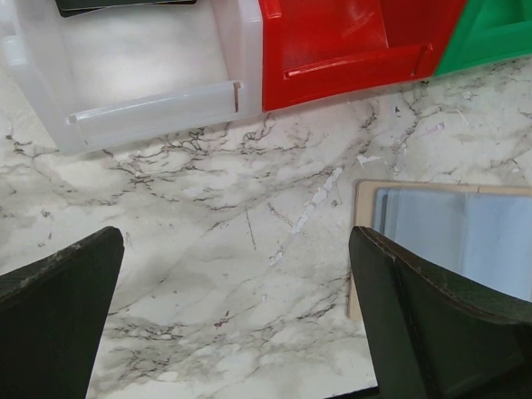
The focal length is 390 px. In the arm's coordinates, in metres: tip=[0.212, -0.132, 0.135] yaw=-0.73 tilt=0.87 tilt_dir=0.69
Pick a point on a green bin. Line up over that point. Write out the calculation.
Green bin: pixel (497, 32)
Going straight down, the gripper lands at: (213, 211)
Gap right in the picture ≈ 0.178 m
Gap up in the picture ≈ 0.116 m
Picture right, in the arm's axes = (cos(yaw), sin(yaw)) = (cos(-0.73), sin(-0.73)) = (0.745, -0.667)
Picture up, in the arm's axes = (-sin(yaw), cos(yaw)) = (0.667, 0.745)
Move = gap right × picture right + gap up × picture up = 0.178 × (0.745, -0.667) + 0.116 × (0.667, 0.745) = (0.210, -0.032) m
Target = tip + move = (0.212, -0.132) + (0.210, -0.032) = (0.422, -0.164) m
Length of the move = √(0.210² + (-0.032)²) = 0.212 m
Lined up to begin with (within 0.02 m)? 0.212 ≥ 0.02, so no
